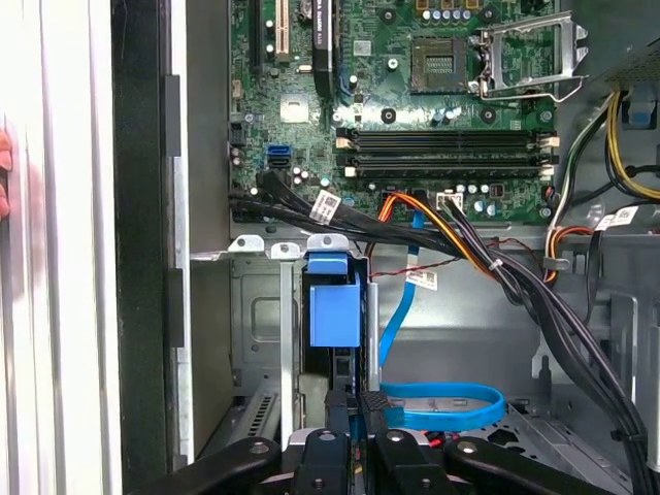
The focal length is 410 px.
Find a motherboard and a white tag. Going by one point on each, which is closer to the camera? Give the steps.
Motherboard: pixel (358, 102), depth ≈ 30.9 cm
White tag: pixel (326, 205), depth ≈ 24.0 cm
Depths: 24.0 < 30.9
Answer: white tag
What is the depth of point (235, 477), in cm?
9.7
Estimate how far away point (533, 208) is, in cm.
30.8
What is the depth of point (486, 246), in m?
0.26
